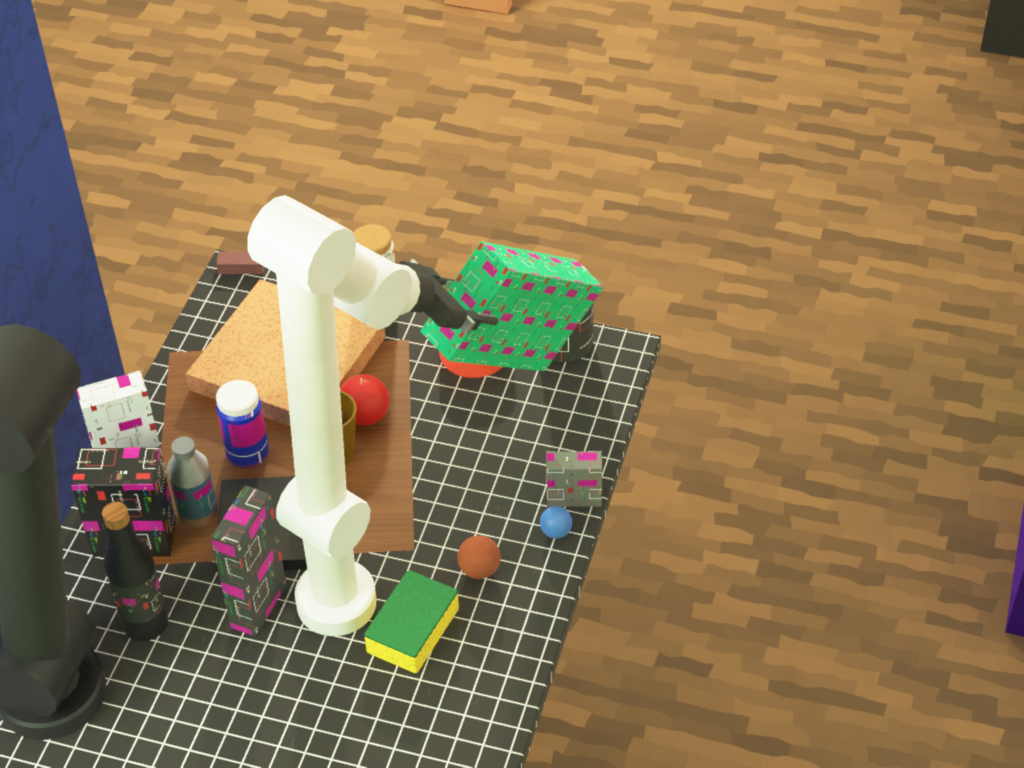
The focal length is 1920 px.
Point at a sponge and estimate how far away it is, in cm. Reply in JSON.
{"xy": [411, 621], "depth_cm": 243.4}
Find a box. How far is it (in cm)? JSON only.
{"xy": [119, 413], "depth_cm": 254.1}
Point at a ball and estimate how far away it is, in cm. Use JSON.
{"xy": [479, 557], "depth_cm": 248.7}
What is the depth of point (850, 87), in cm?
416.8
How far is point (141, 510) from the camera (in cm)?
248.7
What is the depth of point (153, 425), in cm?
258.0
